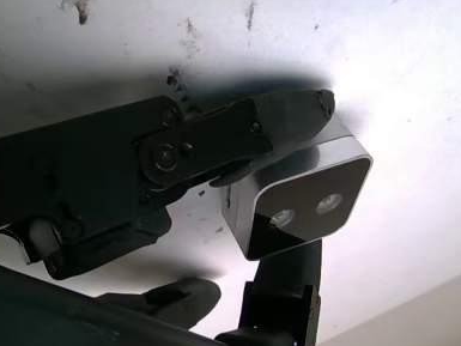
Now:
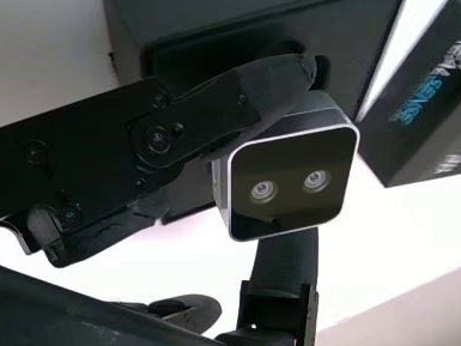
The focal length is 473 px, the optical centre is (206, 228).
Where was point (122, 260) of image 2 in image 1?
[442, 157]
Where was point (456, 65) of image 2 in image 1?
out of view
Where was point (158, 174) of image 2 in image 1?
on the gripper
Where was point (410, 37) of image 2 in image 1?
out of view
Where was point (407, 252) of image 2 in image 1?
out of view
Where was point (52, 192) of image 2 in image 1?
on the gripper
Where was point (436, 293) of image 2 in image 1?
out of view
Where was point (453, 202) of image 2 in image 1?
out of view
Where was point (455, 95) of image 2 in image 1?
out of view
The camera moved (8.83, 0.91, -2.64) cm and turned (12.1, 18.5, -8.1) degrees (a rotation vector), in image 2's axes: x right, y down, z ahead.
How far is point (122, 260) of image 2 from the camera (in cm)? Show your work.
Match in image 1: (442, 157)
Lens distortion: small
Without the rotation = (442, 157) rotated by (-12.1, -18.5, 8.1) degrees = (272, 280)
Disparity in x = 272 - 122 = 150 px
Pixels from centre = 272 - 206 = 66 px
Depth = (focal length * move right - pixels from centre * move ahead) / disparity = (473 * 8.83 - 66 * (-2.64)) / 150 = (4176.59 - (-174.24)) / 150 = 4350.83 / 150 = 29.0 cm
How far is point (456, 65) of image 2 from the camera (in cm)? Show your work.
Match in image 1: out of view, so can't triangulate
Estimated depth ~ 21.4 cm
